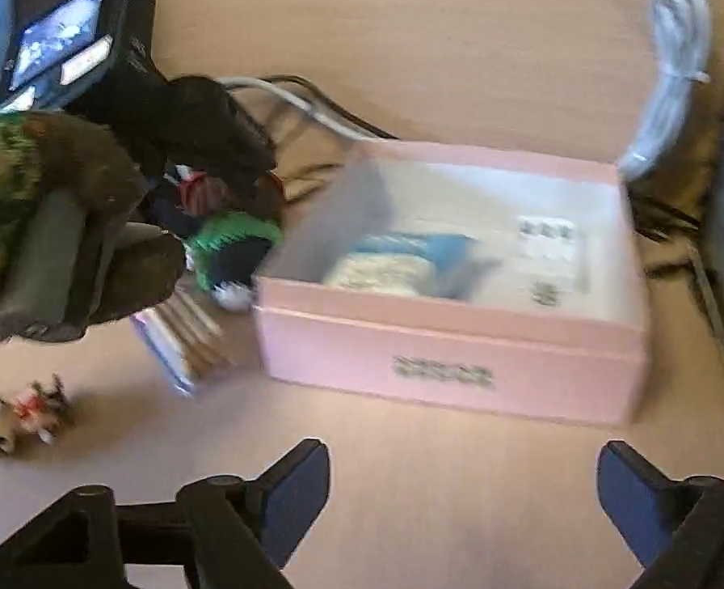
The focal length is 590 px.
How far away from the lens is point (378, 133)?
489 millimetres

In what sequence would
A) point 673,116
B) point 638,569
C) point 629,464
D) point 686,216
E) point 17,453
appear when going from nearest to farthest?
point 629,464 < point 638,569 < point 17,453 < point 673,116 < point 686,216

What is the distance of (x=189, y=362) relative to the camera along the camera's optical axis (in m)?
0.34

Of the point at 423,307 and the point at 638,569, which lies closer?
the point at 638,569

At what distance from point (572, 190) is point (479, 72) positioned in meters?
0.12

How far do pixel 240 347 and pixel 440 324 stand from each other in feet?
0.46

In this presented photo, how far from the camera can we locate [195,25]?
493 mm

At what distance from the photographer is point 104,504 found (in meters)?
0.08

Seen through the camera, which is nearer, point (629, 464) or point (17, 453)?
point (629, 464)

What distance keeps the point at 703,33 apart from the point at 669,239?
17.5 centimetres

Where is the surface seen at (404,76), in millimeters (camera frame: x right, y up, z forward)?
(31, 178, 472)

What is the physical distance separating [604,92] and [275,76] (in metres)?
0.28

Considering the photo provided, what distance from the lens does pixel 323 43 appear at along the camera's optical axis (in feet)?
1.56

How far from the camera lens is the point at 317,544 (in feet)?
0.82

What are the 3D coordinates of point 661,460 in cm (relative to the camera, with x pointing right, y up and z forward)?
(15.0, -8.5, 27.1)

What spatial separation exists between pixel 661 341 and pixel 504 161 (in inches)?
6.79

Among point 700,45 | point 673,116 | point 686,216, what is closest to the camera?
point 700,45

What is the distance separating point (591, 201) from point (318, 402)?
248 millimetres

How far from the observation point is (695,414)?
0.965 ft

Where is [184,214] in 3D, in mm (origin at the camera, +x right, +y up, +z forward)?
(-117, 52, 382)

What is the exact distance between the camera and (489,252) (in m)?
0.42

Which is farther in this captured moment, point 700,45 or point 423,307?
point 700,45

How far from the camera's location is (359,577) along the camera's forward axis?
0.770 feet
